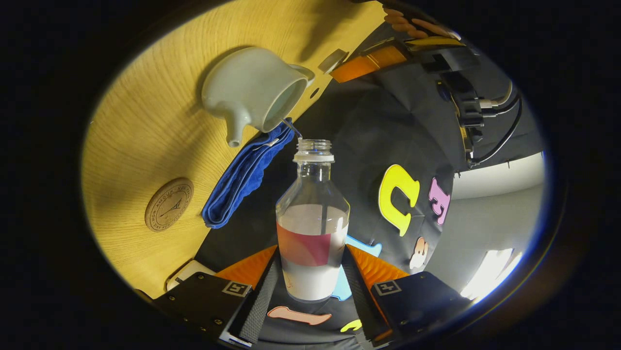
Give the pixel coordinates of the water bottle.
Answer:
(312, 228)

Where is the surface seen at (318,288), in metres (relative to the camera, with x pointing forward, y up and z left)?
(0.111, -0.116, -0.007)

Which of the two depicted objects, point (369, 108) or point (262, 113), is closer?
point (262, 113)

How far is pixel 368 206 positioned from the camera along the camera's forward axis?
0.64 m

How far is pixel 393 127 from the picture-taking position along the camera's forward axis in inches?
25.12

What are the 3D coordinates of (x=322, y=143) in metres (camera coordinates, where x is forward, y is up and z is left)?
(0.103, 0.028, -0.008)

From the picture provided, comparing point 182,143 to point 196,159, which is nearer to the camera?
point 182,143

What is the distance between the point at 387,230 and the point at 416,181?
346 mm

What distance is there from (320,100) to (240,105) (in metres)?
0.67

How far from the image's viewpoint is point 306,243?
99 millimetres

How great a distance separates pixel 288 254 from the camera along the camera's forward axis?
4.25 inches

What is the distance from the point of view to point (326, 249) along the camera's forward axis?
101 millimetres

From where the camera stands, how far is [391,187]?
67.4 centimetres

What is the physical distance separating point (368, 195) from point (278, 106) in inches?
24.88

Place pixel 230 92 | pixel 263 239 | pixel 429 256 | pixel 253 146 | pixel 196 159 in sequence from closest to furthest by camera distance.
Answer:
pixel 230 92, pixel 196 159, pixel 253 146, pixel 263 239, pixel 429 256

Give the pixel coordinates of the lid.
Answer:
[333,60]

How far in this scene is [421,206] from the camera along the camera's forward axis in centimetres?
73.3

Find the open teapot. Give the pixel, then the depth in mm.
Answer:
[252,92], 64 mm

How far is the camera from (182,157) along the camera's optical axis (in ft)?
0.32

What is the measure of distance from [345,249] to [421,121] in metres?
0.85
